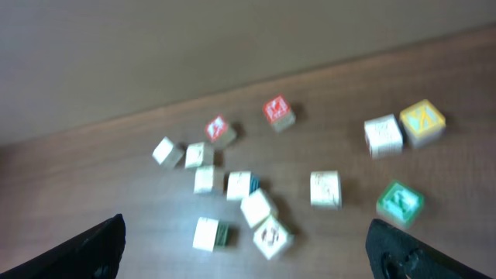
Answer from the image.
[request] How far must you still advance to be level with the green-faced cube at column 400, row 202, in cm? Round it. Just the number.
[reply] 12
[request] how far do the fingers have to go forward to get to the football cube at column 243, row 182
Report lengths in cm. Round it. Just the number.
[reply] 19
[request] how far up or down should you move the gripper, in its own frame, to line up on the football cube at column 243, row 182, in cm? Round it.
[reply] down: 11
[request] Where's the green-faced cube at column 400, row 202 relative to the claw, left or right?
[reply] right
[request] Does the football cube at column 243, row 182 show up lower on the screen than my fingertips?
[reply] no
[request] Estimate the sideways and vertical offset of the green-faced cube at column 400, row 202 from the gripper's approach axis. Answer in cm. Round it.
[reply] right: 15, then down: 8
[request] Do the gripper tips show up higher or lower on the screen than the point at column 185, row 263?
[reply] higher
